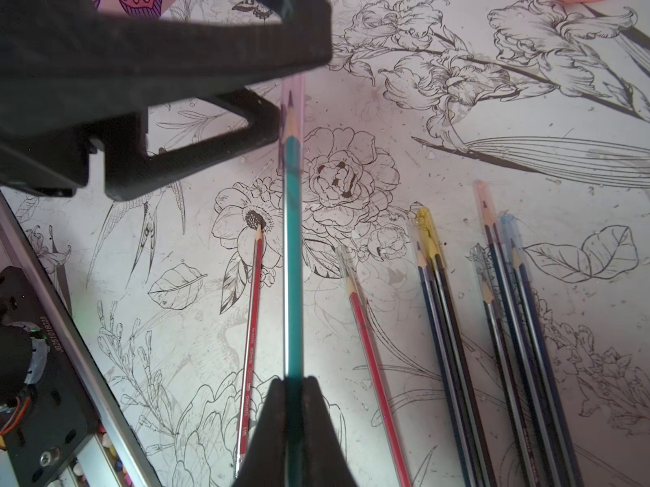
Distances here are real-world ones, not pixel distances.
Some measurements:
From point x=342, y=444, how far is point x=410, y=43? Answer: My estimate is 0.339 meters.
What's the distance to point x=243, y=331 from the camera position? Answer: The camera is 0.219 meters from point x=243, y=331.
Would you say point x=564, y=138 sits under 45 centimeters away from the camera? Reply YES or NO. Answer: YES.
